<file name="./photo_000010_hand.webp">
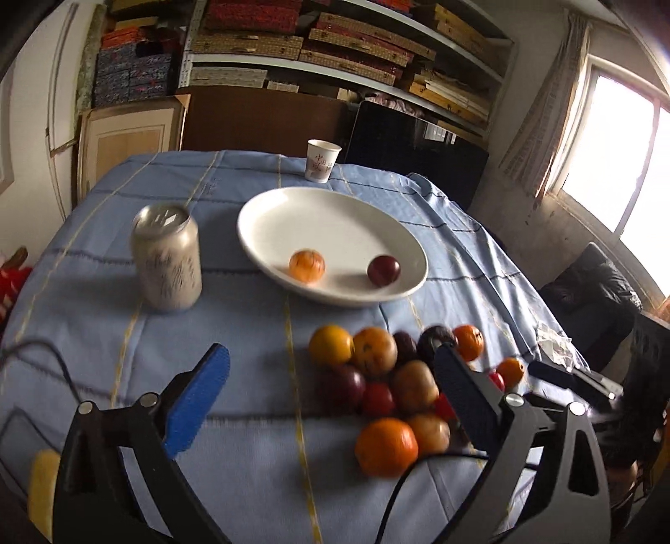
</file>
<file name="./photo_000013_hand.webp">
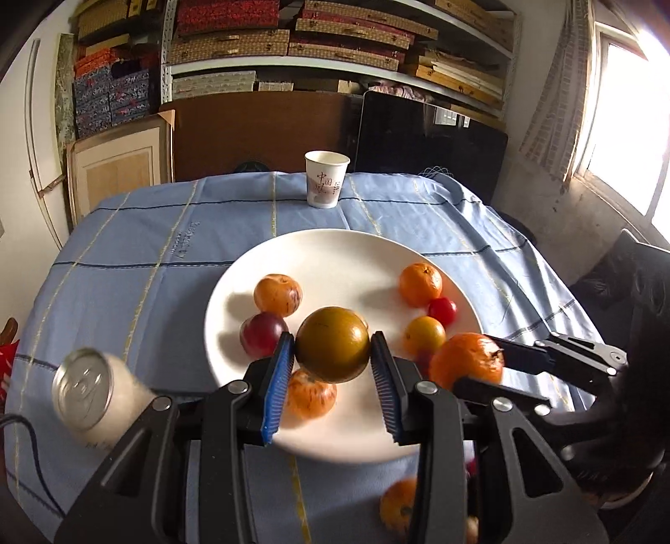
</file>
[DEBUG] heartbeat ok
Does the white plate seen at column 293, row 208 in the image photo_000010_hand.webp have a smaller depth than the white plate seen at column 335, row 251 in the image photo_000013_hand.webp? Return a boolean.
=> False
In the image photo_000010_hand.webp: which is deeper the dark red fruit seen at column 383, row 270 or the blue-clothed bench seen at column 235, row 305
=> The dark red fruit.
